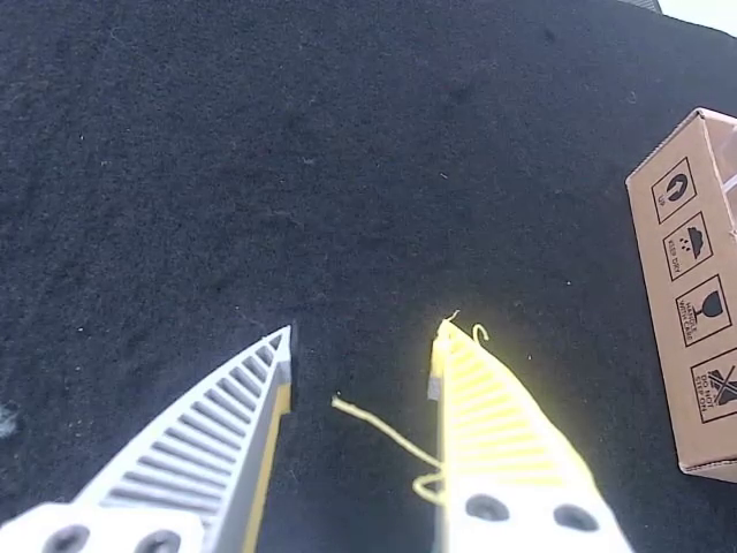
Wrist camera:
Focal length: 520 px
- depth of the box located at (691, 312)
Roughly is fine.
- Roughly 22 cm.
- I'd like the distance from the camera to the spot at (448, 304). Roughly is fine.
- Roughly 22 cm.
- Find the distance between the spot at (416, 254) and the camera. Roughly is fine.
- Roughly 23 cm.
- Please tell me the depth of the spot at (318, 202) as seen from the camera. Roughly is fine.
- Roughly 23 cm.
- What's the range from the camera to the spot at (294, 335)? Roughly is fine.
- Roughly 20 cm.
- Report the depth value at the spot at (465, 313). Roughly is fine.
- Roughly 22 cm.
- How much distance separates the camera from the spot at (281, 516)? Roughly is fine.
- Roughly 17 cm.
